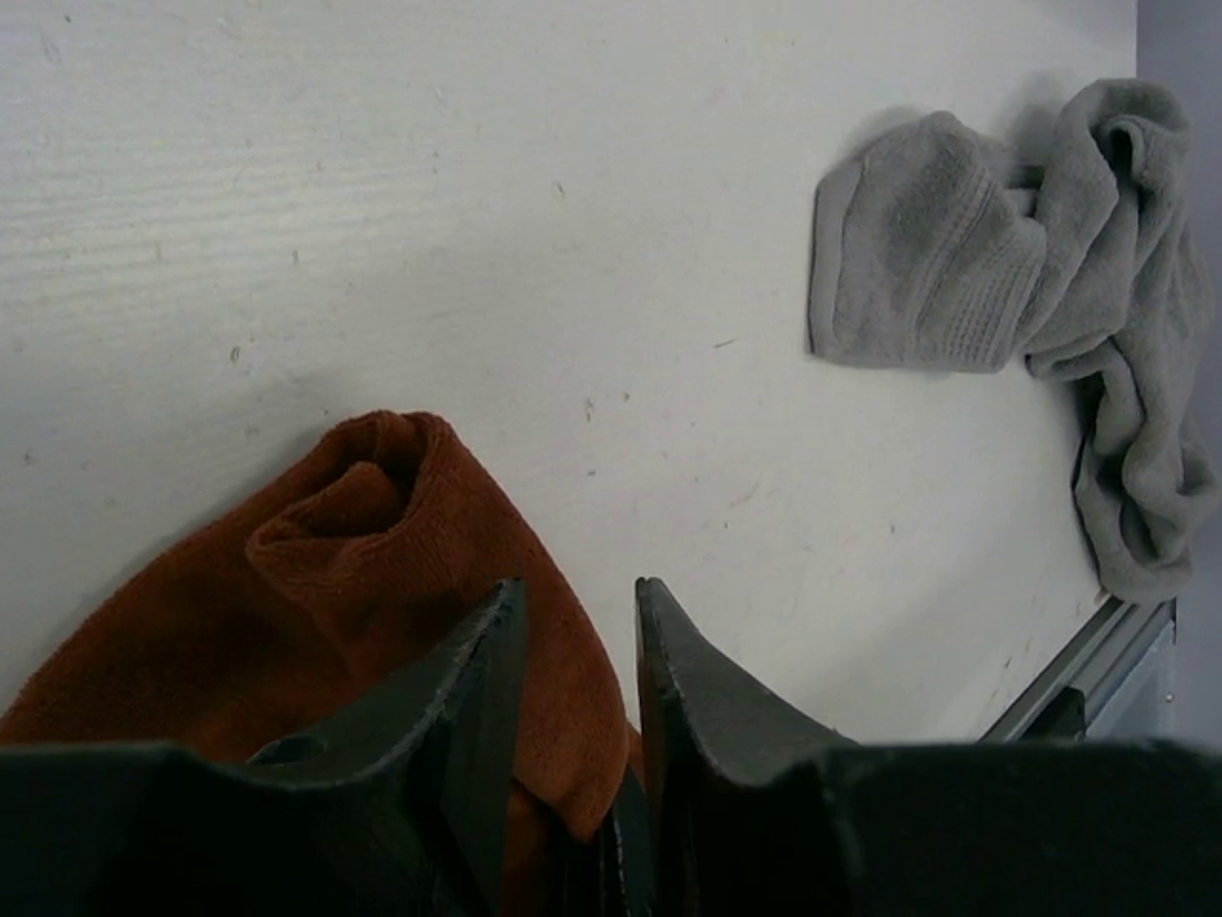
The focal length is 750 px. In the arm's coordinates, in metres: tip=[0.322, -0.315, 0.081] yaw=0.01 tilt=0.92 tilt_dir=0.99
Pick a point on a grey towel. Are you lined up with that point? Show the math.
Grey towel: pixel (965, 258)
Spot straight below the gripper: (489, 549)
Error right in the picture ≈ 0.224 m
Error up in the picture ≈ 0.091 m
Picture right, in the arm's axes = (cos(yaw), sin(yaw)) = (cos(0.01), sin(0.01)) = (1.000, 0.010)
Picture up, in the arm's axes = (-sin(yaw), cos(yaw)) = (-0.010, 1.000)
Move = error right · picture right + error up · picture up = 0.224 · (1.000, 0.010) + 0.091 · (-0.010, 1.000) = (0.223, 0.093) m
New position = tip + move = (0.322, -0.315) + (0.223, 0.093) = (0.545, -0.222) m
Distance to move = √(0.223² + 0.093²) = 0.242 m
Lined up (within 0.02 m)? 0.242 ≥ 0.02, so no
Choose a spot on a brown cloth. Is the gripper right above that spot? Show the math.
Brown cloth: pixel (273, 616)
Spot straight below the gripper: (489, 549)
Error right in the picture ≈ -0.044 m
Error up in the picture ≈ -0.016 m
Picture right, in the arm's axes = (cos(yaw), sin(yaw)) = (cos(0.01), sin(0.01)) = (1.000, 0.010)
Picture up, in the arm's axes = (-sin(yaw), cos(yaw)) = (-0.010, 1.000)
Move = error right · picture right + error up · picture up = -0.044 · (1.000, 0.010) + (-0.016) · (-0.010, 1.000) = (-0.044, -0.016) m
New position = tip + move = (0.322, -0.315) + (-0.044, -0.016) = (0.278, -0.331) m
Distance to move = √((-0.044)² + (-0.016)²) = 0.047 m
Lined up (within 0.02 m)? 0.047 ≥ 0.02, so no
